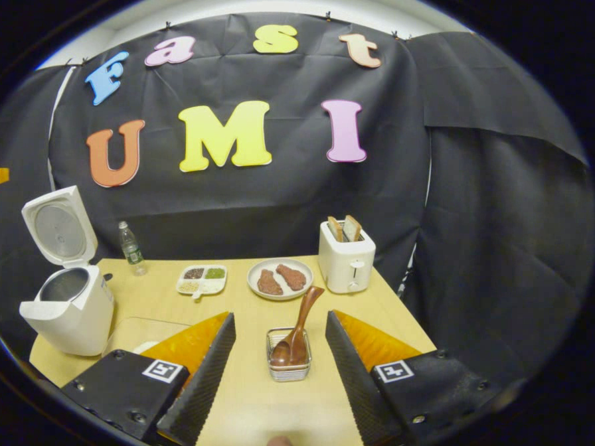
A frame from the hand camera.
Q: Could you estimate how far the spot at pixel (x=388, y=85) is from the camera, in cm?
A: The camera is 75.9 cm from the spot at pixel (x=388, y=85).
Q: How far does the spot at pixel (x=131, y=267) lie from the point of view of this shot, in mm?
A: I'd say 578 mm.
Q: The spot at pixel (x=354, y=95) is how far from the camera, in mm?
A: About 765 mm.
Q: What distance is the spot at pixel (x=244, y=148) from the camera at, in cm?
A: 77.0 cm from the camera.
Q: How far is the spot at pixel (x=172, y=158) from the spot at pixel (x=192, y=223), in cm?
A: Looks like 31.6 cm.
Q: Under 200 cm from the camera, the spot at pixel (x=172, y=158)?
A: yes
